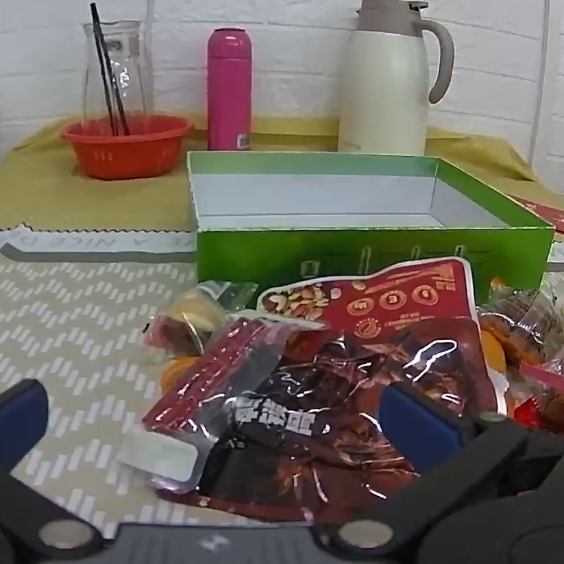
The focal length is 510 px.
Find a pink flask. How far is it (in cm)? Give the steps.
Position in the image: (228, 89)
Opposite edges: (206, 89), (251, 89)
Size in pixels = 251 - 206 = 45 px
Physical size ≈ 6.3 cm
Distance from the camera = focal length × physical size / size in pixels = 510 × 6.3 / 45 = 71.4 cm
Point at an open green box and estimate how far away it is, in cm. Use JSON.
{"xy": [373, 243], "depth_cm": 32.5}
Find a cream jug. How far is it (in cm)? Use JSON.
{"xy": [391, 80], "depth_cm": 63.8}
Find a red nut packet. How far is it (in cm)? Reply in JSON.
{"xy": [395, 299], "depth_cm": 26.3}
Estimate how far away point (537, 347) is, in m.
0.263
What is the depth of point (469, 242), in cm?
33.1
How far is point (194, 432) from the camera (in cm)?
21.7
